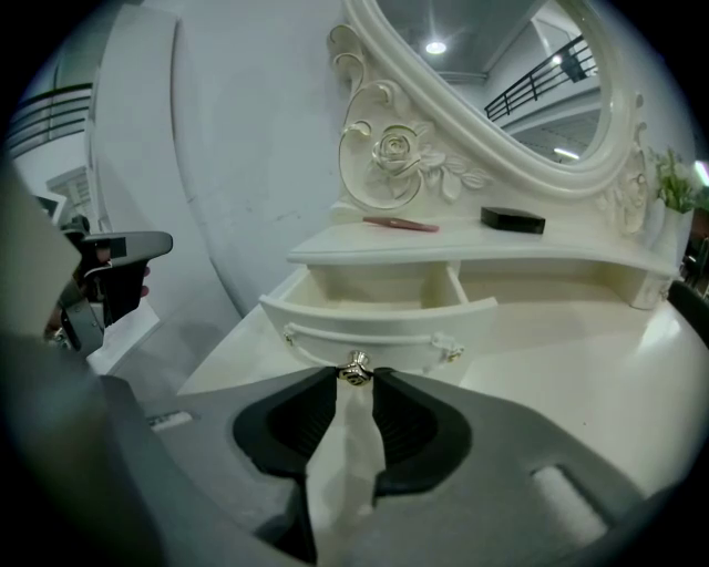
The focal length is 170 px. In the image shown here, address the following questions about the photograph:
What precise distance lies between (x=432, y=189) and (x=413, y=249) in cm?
14.2

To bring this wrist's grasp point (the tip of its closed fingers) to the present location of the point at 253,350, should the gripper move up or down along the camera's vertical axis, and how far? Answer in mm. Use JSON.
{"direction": "down", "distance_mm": 34}

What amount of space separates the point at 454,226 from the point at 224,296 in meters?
0.69

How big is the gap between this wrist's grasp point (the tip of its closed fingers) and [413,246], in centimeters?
10.2

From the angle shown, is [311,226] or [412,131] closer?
[412,131]

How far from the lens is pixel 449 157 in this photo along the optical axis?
0.17 metres

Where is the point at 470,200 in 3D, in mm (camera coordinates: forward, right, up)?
(197, 163, 117)

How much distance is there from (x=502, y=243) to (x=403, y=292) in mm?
111

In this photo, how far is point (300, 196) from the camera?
29.4 centimetres

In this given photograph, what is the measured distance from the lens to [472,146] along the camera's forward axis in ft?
0.50

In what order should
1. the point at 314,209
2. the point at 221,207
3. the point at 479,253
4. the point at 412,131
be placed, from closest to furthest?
1. the point at 479,253
2. the point at 412,131
3. the point at 314,209
4. the point at 221,207

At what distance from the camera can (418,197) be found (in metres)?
0.21

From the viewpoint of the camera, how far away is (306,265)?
17.8cm

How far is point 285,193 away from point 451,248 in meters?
0.32

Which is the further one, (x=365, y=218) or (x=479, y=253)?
(x=365, y=218)

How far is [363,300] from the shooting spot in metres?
0.20

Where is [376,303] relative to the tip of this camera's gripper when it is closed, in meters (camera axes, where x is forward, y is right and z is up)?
(0.092, 0.031, 0.028)

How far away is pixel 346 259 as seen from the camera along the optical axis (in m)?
0.14

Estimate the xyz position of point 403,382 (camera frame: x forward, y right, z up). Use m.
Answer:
(0.081, 0.026, -0.054)

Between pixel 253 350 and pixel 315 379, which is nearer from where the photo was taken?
pixel 315 379

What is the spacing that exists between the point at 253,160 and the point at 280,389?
412 mm

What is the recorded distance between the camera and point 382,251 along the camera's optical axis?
0.437ft

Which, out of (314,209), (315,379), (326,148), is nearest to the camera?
(315,379)

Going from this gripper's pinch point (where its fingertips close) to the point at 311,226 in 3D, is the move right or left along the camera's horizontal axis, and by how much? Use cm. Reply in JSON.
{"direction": "left", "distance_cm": 8.3}

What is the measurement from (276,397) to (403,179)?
0.26 meters

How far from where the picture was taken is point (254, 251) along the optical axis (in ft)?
1.30

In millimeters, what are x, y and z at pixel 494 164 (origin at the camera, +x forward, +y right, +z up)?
(154, 182, 157)
